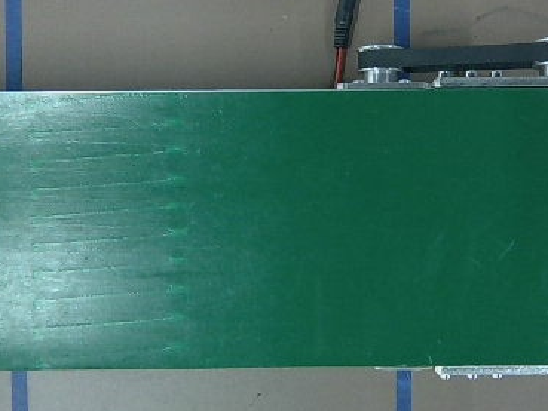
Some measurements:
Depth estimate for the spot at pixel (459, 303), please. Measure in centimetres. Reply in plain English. Roughly 35.9 centimetres from the viewpoint.
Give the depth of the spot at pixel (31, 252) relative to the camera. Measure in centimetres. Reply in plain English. I'd say 37.9 centimetres.
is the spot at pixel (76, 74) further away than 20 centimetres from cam yes
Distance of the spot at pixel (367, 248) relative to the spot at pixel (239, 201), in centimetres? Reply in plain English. roughly 7.3 centimetres
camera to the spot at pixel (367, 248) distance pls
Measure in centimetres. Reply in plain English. Looks like 36.4 centimetres.
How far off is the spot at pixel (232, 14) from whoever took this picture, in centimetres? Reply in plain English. The camera is 42.9 centimetres from the spot at pixel (232, 14).
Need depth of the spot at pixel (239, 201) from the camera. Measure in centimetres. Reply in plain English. It's about 37.0 centimetres away.
